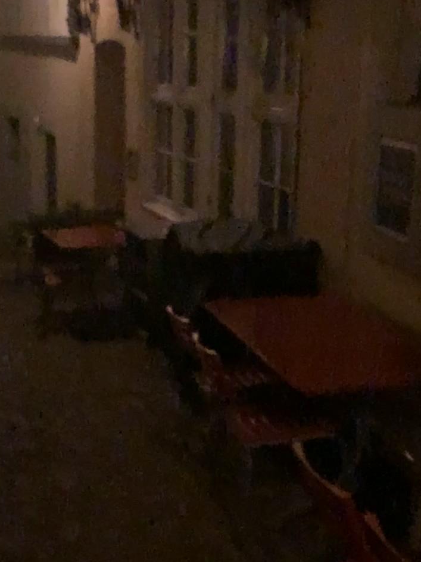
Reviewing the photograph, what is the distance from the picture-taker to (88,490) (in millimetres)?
4222

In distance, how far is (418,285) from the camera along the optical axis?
4278mm

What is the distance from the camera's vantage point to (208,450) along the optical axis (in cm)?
460

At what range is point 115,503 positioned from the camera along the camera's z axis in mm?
4062

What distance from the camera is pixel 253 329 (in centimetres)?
435

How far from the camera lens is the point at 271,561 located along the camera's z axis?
349cm

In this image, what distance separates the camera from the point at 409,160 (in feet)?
14.2
